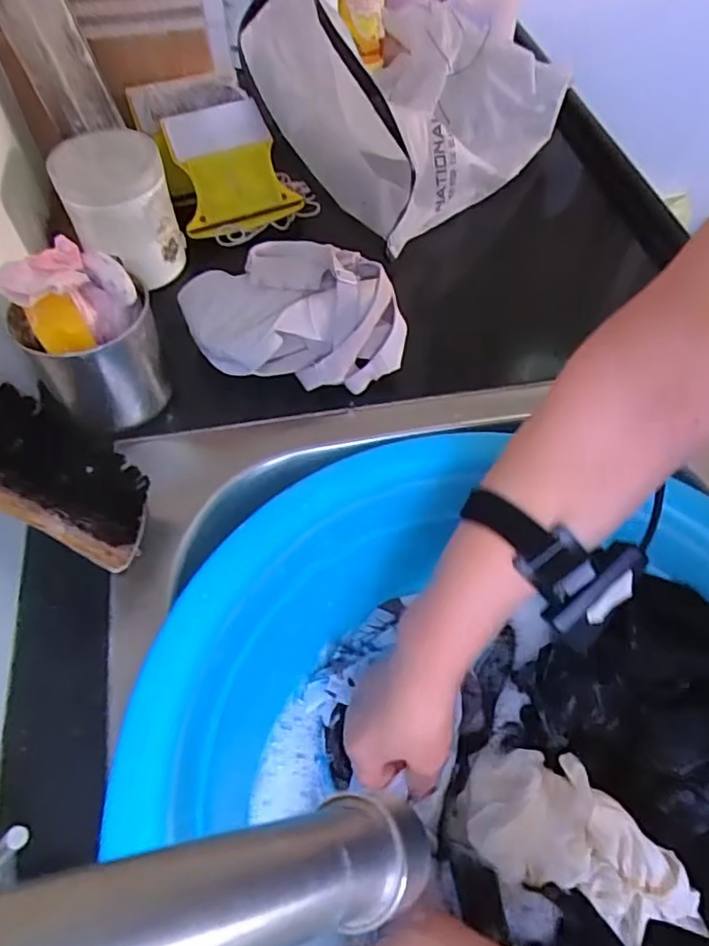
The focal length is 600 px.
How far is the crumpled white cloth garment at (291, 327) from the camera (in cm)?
46.9
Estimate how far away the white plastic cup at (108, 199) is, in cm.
50.5
